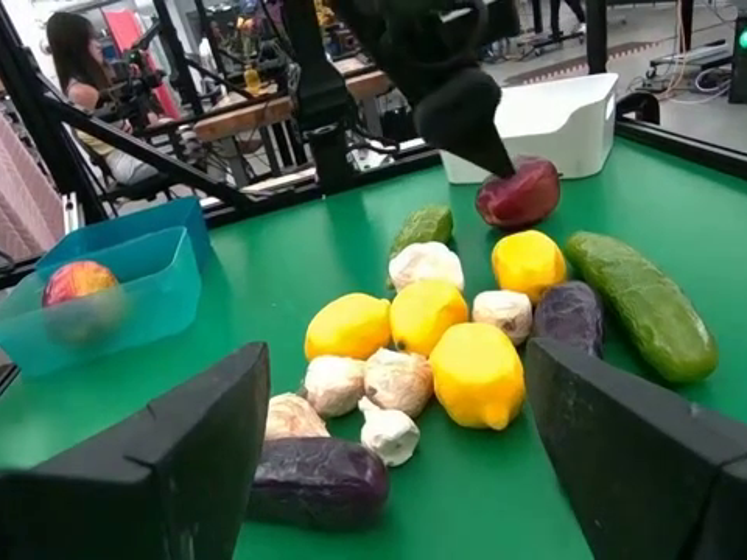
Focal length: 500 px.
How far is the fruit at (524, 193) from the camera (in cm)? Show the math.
Physical span ≈ 7.9 cm
Endpoints: (484, 220), (556, 173)
Span in the image = √((556 - 484)² + (220 - 173)²) = 86 px
Depth = focal length × physical span / span in the image = 500 × 7.9 / 86 = 45.9 cm
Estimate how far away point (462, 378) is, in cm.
27.4
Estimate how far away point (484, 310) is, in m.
0.337
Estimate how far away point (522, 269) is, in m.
0.364
